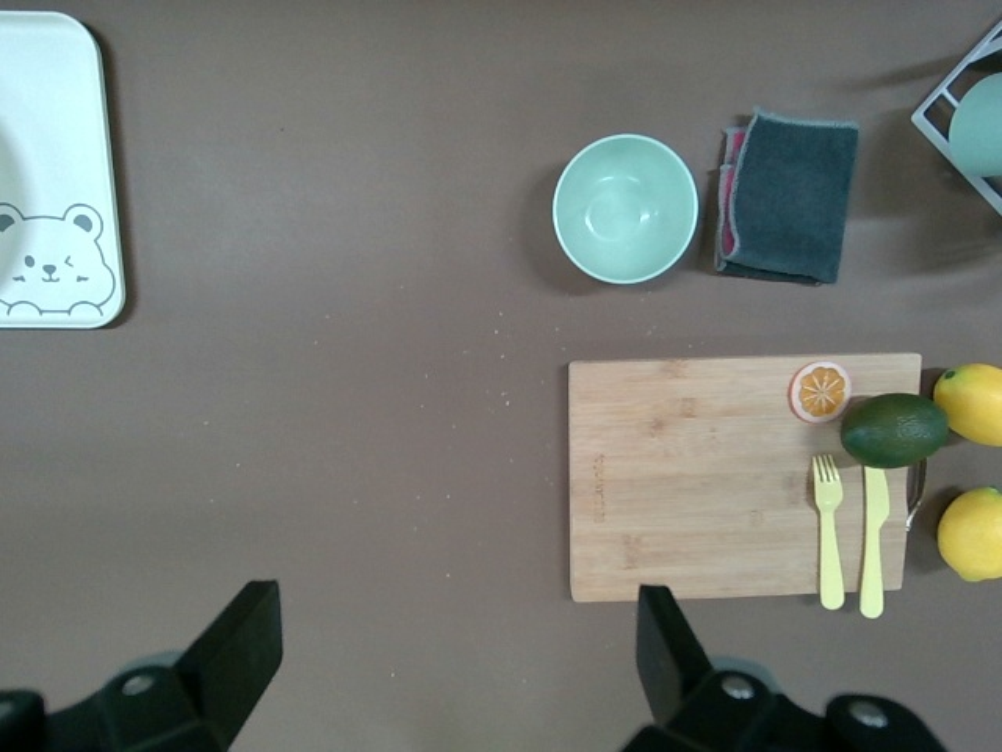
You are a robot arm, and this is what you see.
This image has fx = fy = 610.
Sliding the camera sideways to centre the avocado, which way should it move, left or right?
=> Right.
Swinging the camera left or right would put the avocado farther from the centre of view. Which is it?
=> Left.
